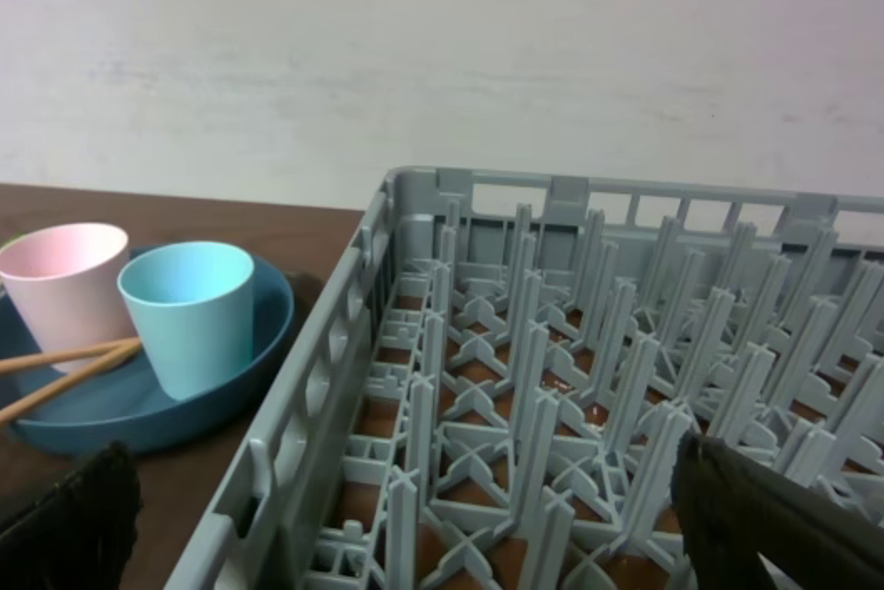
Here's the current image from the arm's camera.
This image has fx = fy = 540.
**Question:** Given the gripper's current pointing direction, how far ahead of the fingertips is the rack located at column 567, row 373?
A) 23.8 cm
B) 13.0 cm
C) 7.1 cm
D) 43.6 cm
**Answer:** A) 23.8 cm

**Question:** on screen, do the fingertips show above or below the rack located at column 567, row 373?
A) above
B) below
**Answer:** B) below

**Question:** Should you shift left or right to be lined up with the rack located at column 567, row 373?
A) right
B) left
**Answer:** A) right

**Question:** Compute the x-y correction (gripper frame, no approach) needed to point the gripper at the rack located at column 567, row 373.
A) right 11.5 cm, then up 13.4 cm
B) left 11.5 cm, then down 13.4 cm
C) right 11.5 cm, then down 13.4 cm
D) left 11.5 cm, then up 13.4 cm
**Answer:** C) right 11.5 cm, then down 13.4 cm

